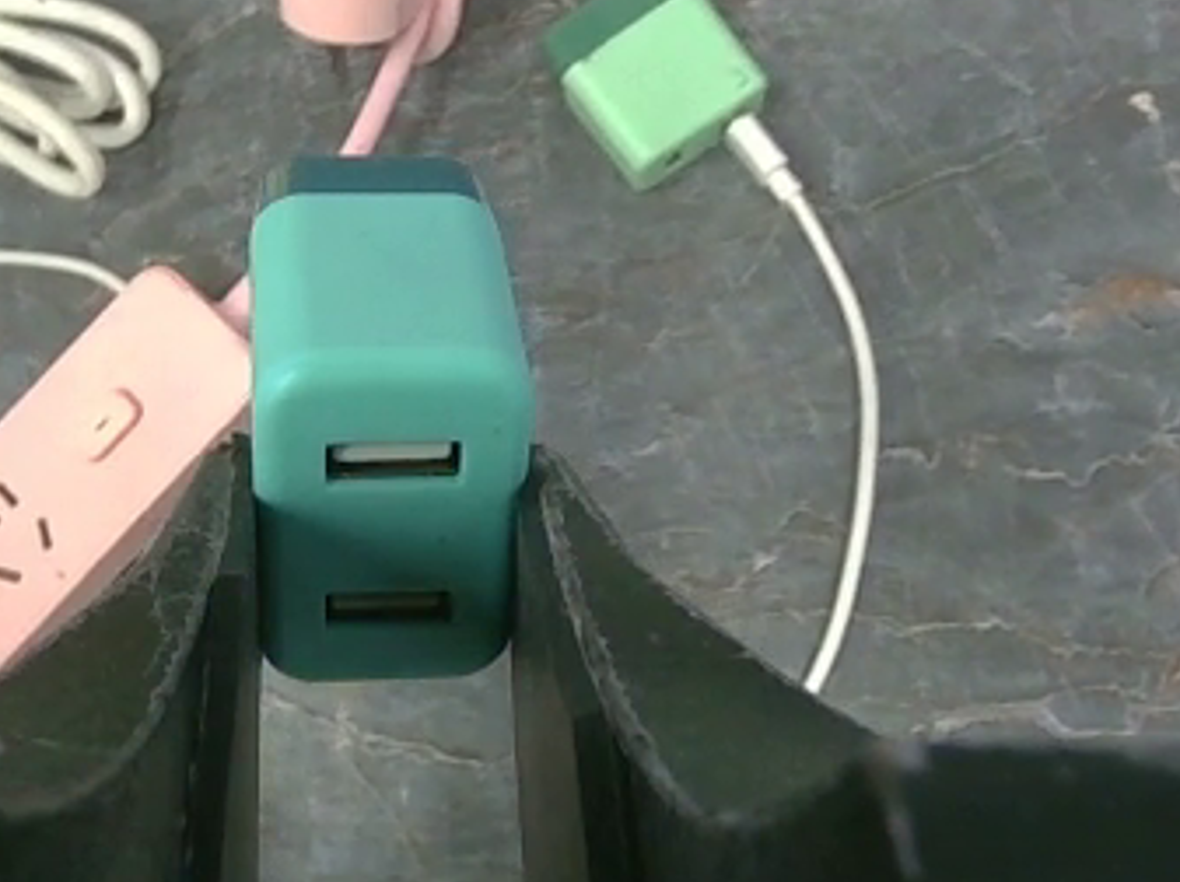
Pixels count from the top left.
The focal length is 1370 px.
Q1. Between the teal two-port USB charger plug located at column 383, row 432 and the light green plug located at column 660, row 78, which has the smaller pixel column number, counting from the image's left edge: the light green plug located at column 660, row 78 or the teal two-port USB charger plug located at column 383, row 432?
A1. The teal two-port USB charger plug

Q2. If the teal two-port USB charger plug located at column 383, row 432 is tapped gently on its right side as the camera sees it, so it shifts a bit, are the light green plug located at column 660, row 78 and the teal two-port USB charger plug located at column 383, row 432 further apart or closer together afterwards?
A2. Further apart

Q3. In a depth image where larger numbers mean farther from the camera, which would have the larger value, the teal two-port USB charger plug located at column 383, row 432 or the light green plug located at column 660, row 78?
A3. The light green plug

